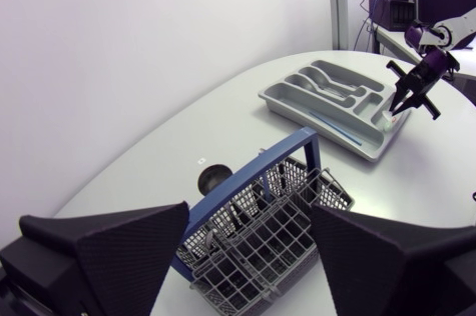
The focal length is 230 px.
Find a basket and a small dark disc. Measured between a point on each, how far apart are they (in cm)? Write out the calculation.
Basket: pixel (269, 212), depth ≈ 28.0 cm
Small dark disc: pixel (214, 174), depth ≈ 23.9 cm
Gap in the image plane ≈ 8.0 cm
Depth gap = 28.0 − 23.9 = 4.1 cm
Total distance = √(gap in the image plane² + depth gap²) = √(8.0² + 4.1²) = 9.0 cm
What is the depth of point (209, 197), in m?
0.20
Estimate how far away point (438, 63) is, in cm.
31.0
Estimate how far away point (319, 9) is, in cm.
102.5
